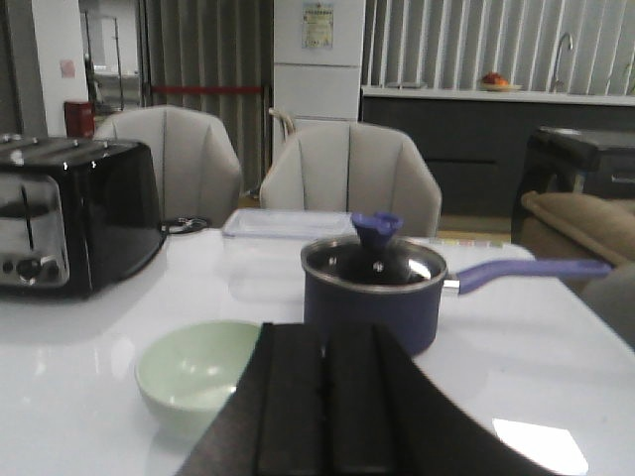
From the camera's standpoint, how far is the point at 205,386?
490 millimetres

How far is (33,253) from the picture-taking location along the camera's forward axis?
0.625 m

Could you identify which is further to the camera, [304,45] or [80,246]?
[304,45]

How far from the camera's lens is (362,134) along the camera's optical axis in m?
1.411

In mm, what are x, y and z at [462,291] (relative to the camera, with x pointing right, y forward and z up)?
(171, 563, -74)

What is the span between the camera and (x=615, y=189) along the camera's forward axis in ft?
5.671

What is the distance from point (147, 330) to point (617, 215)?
1.290m

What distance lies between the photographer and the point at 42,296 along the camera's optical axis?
0.632m

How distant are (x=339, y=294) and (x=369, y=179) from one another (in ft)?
2.957

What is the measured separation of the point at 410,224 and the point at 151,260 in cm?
74.9

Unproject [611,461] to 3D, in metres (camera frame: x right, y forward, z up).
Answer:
(0.247, 0.408, -0.195)

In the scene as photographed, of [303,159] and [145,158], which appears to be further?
[303,159]

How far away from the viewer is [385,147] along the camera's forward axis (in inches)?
54.23

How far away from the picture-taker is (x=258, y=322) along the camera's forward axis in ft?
2.026

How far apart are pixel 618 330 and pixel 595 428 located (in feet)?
0.853

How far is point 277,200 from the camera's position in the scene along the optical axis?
127.6 centimetres

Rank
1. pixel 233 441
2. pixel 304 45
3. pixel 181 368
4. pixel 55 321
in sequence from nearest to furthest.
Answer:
pixel 233 441, pixel 181 368, pixel 55 321, pixel 304 45

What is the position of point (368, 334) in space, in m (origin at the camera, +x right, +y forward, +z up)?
(0.012, 0.111, -0.025)

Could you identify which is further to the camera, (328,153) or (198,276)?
(328,153)

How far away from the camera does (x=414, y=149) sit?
1369 mm

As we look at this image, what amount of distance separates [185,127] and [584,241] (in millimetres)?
1245

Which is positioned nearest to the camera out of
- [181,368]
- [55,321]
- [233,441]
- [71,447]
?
[233,441]

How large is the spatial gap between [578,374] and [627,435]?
0.095 m
